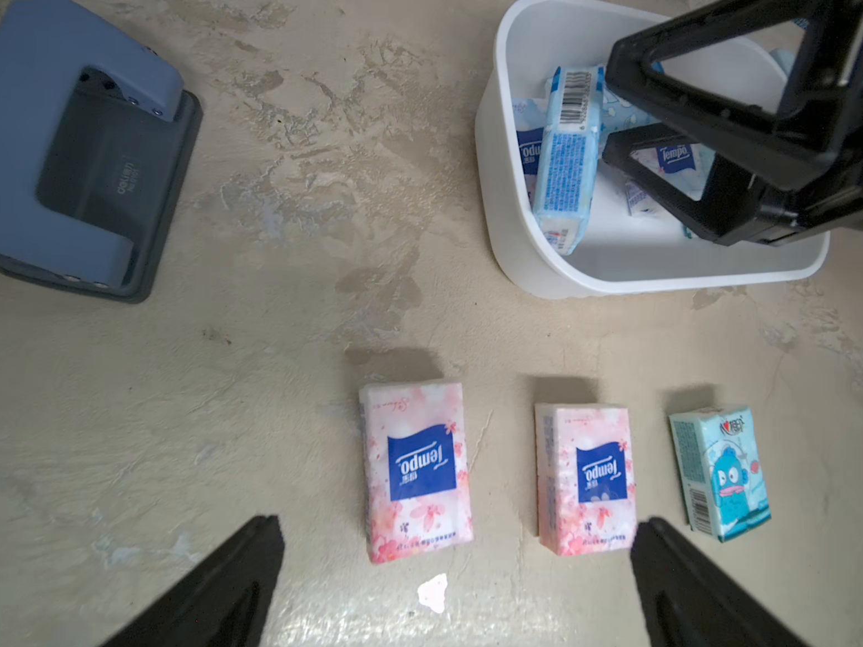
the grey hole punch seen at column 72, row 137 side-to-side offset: 17.3 cm left
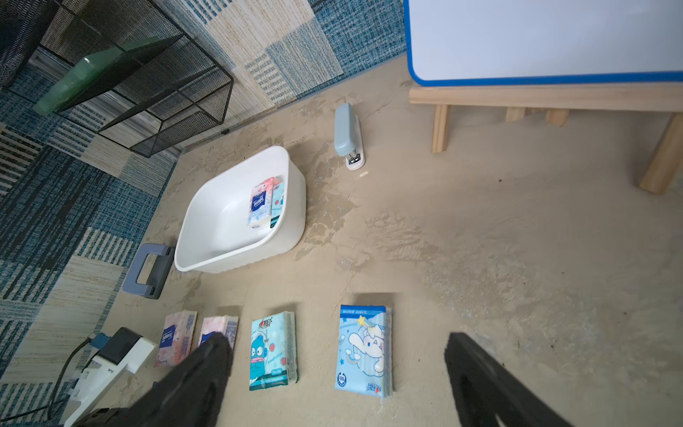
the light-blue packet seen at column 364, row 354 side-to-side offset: 2.5 cm right
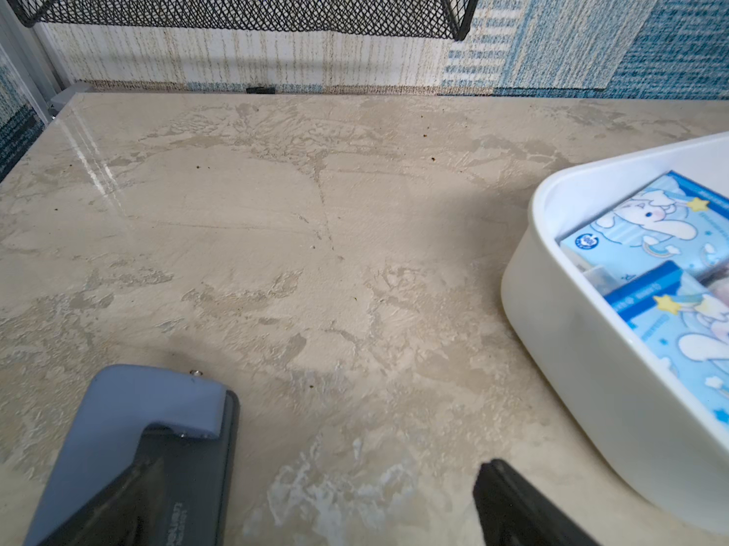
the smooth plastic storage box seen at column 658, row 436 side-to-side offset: 12.0 cm right
